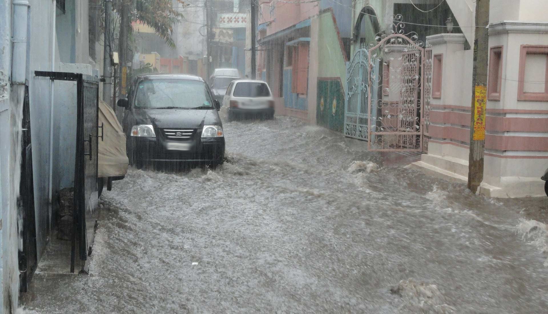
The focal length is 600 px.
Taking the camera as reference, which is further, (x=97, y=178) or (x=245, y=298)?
(x=97, y=178)

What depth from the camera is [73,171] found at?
223 inches

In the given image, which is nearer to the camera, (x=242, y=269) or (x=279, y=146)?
(x=242, y=269)

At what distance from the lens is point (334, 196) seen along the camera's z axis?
885 cm

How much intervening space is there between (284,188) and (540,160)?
12.5 ft

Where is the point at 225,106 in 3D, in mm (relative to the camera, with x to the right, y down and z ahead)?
(-1885, -1957, 23109)

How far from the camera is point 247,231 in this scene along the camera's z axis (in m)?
6.78

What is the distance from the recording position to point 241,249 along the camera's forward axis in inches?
237

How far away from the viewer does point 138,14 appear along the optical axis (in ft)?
77.3

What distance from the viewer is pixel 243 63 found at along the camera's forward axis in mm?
52719

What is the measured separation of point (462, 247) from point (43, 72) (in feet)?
14.6

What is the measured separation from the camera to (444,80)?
33.9 feet

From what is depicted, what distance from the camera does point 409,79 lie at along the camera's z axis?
12430 mm

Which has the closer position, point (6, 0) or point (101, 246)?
point (6, 0)

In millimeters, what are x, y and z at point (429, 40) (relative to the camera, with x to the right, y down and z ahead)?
(2805, -2112, 10766)

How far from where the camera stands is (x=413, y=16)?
14906 millimetres

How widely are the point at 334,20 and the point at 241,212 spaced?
11.3 metres

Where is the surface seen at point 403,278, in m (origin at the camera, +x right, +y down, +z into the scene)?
(1.14, 1.08, 5.26)

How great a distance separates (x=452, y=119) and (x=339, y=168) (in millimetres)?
2509

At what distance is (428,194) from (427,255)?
320 centimetres

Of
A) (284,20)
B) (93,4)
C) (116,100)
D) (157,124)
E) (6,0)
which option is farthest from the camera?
(284,20)

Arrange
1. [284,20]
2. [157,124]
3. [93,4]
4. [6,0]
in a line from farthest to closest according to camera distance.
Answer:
[284,20], [93,4], [157,124], [6,0]

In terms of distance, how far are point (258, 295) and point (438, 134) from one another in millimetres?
6857
